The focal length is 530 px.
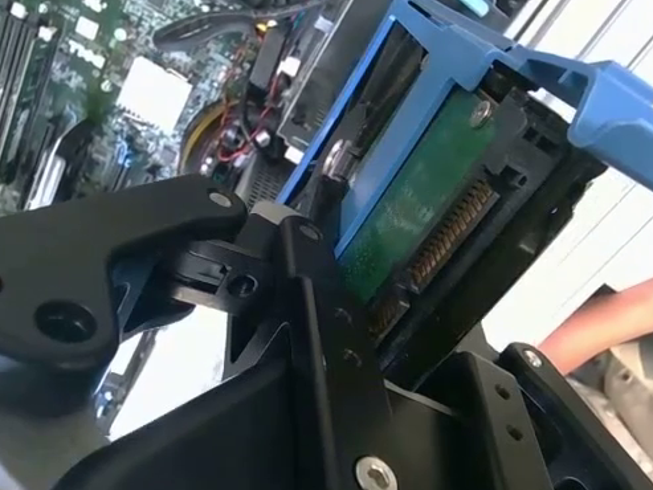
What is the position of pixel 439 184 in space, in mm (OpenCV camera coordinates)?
(24, -13, 110)

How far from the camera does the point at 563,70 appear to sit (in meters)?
0.10

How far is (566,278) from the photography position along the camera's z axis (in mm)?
502

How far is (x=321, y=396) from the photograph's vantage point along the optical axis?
7.3 centimetres

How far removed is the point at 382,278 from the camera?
0.12m

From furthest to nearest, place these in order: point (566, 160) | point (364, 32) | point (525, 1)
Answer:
point (364, 32), point (525, 1), point (566, 160)

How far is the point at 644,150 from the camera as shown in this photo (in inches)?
3.11

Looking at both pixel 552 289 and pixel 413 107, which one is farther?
pixel 552 289

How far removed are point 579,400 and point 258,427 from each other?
0.237 ft

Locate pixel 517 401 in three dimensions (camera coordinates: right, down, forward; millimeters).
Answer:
(35, 28, 94)

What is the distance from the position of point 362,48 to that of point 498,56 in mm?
166

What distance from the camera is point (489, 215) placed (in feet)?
0.32

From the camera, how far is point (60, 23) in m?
0.38

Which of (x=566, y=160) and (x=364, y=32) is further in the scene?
(x=364, y=32)

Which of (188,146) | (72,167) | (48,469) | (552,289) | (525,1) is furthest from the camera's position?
(552,289)

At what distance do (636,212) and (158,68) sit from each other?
424mm

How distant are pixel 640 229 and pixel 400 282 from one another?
0.45 metres

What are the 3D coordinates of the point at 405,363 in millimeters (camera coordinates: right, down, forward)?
(17, 26, 113)

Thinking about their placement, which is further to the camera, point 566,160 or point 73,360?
point 566,160

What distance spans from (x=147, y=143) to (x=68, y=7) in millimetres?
109

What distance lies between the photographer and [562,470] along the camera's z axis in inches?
3.93

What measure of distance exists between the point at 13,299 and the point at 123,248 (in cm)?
2.0

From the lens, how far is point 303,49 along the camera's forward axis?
1.080ft
